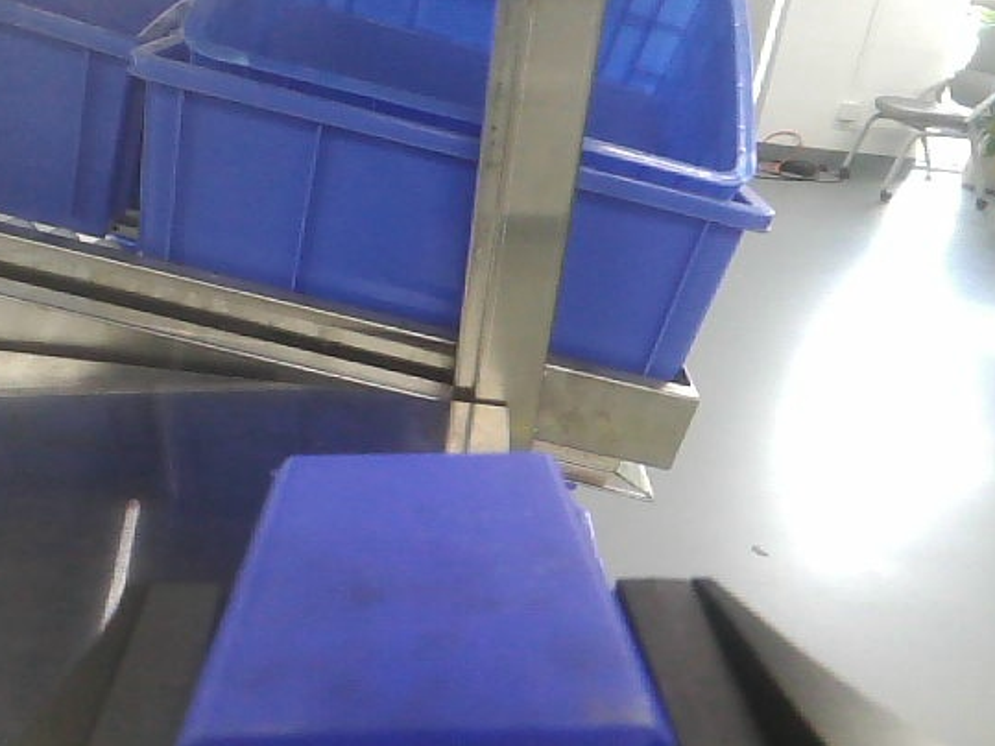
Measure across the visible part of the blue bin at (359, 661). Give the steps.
Real size ~ 4.1 cm
Edges: (207, 661), (643, 661)
Size in the image = 643 - 207 = 436 px
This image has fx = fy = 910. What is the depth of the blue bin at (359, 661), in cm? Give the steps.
Distance = focal length * real size / size in the image = 910 * 4.1 / 436 = 8.6 cm
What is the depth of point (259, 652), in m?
0.087
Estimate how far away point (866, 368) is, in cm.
259.0
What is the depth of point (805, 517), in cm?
190.5
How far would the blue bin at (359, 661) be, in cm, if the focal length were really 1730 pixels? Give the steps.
Distance = focal length * real size / size in the image = 1730 * 4.1 / 436 = 16.3 cm
